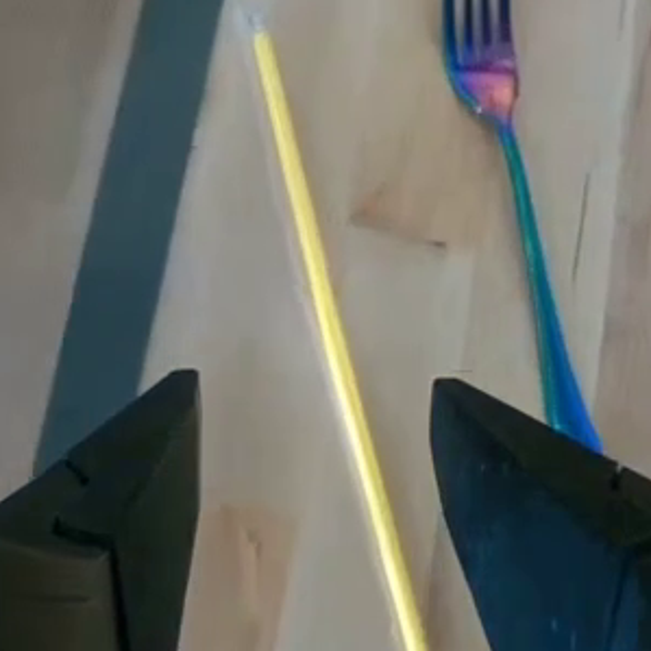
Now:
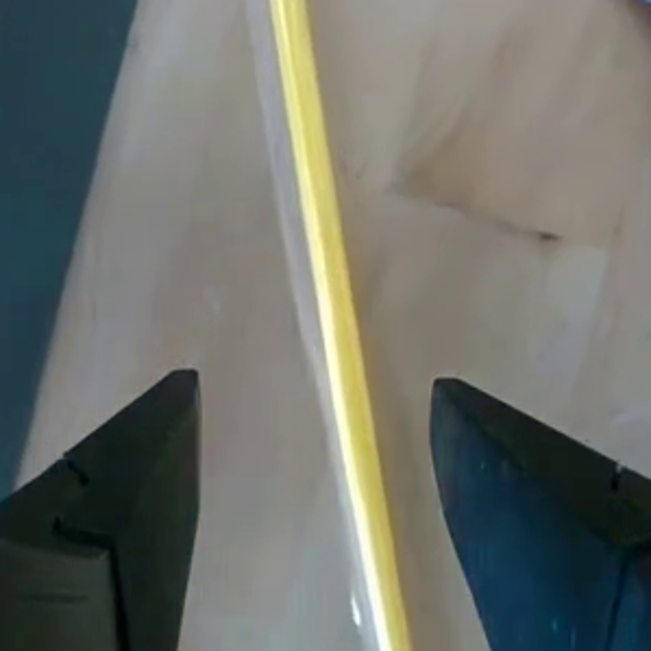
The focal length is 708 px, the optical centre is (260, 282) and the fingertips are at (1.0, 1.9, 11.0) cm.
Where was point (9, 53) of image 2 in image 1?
[123, 157]
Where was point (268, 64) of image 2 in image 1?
[273, 155]
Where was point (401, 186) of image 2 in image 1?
[354, 219]
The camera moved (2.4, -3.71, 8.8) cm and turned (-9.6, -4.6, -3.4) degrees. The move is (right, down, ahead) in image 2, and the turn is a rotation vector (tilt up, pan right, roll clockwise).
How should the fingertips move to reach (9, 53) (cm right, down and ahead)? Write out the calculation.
In image 1: (123, 157)
Lens distortion: small
With the camera's turn undone = (123, 157) rotated by (9.6, 4.6, 3.4) degrees = (188, 25)
Parallax in x = 188 - 9 = 179 px
Pixels from centre = 188 - 260 = -72 px
Depth = (focal length · move right - pixels from centre · move ahead) / parallax = (708 · 2.4 - (-72) · 8.8) / 179 = (1699.2 - (-633.6)) / 179 = 2332.8 / 179 = 13.0 cm
Right of the camera = (x - centre x) · depth / focal length = (9 - 260) · 13.0 / 708 = -4.6 cm
Down from the camera = (y - centre y) · depth / focal length = (53 - 282) · 13.0 / 708 = -4.2 cm
From the fingertips = (right, down, depth) - fingertips = (-4.6, -4.2, 13.0) - (1.0, 1.9, 11.0) = (-5.6, -6.1, 2.0) cm
Would closing now pinch that exact spot? no
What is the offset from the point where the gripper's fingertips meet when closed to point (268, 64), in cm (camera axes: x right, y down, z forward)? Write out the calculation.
In image 1: (273, 155)
Lens distortion: small
With the camera's turn undone = (273, 155) rotated by (9.6, 4.6, 3.4) degrees = (344, 29)
Parallax in x = 344 - 268 = 76 px
Pixels from centre = 344 - 260 = 84 px
Depth = (focal length · move right - pixels from centre · move ahead) / parallax = (708 · 2.4 - 84 · 8.8) / 76 = (1699.2 - 739.2) / 76 = 960 / 76 = 12.6 cm
Right of the camera = (x - centre x) · depth / focal length = (268 - 260) · 12.6 / 708 = 0.1 cm
Down from the camera = (y - centre y) · depth / focal length = (64 - 282) · 12.6 / 708 = -3.9 cm
From the fingertips = (right, down, depth) - fingertips = (0.1, -3.9, 12.6) - (1.0, 1.9, 11.0) = (-0.9, -5.8, 1.6) cm
Would closing now pinch that exact spot? no
